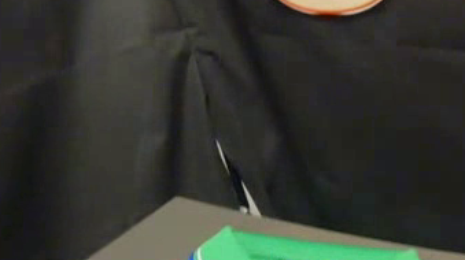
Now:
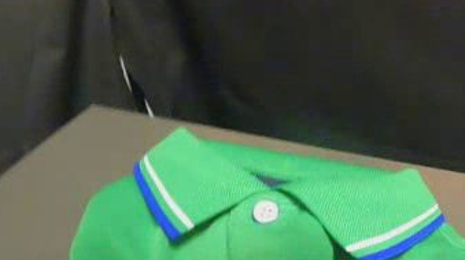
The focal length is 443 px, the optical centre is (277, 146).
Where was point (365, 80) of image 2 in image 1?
[441, 156]
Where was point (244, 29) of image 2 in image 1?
[328, 113]
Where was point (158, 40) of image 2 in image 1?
[252, 123]
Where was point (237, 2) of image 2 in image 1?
[320, 88]
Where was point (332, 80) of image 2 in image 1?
[411, 157]
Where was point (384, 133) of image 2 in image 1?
[462, 205]
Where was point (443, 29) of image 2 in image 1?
out of view
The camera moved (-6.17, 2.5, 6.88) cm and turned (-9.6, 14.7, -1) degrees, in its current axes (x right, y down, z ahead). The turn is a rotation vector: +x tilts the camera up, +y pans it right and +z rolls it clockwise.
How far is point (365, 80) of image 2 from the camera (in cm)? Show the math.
In image 1: (441, 156)
Lens distortion: too large to triangulate
Depth ≈ 79.6 cm
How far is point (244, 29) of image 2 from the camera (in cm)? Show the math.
In image 1: (328, 113)
Lens distortion: too large to triangulate
Depth ≈ 81.0 cm
